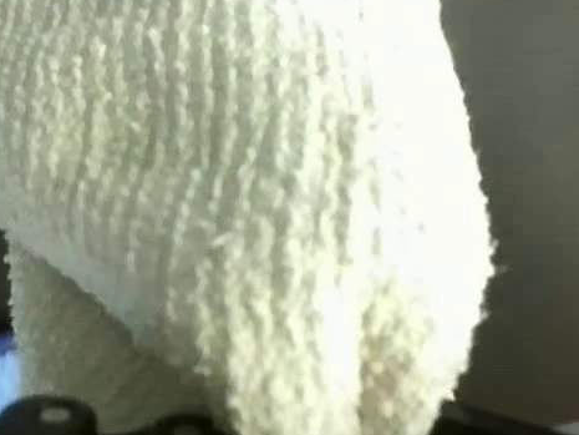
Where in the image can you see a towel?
(214, 119)

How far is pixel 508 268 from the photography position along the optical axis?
1.713 ft

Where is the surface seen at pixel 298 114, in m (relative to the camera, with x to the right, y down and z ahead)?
(0.001, -0.015, 0.136)

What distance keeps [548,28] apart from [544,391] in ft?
0.733

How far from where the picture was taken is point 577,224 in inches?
21.08

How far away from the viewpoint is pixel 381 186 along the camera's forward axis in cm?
13.6

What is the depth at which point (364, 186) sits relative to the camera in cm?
13.6

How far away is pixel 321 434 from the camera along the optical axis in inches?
5.06

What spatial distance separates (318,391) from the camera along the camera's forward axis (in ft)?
0.425

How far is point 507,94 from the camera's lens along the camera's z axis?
18.81 inches

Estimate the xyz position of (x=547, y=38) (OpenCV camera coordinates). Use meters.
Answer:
(0.125, -0.088, 0.477)

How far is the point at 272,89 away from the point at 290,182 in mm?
14

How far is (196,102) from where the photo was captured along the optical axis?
13.8 cm
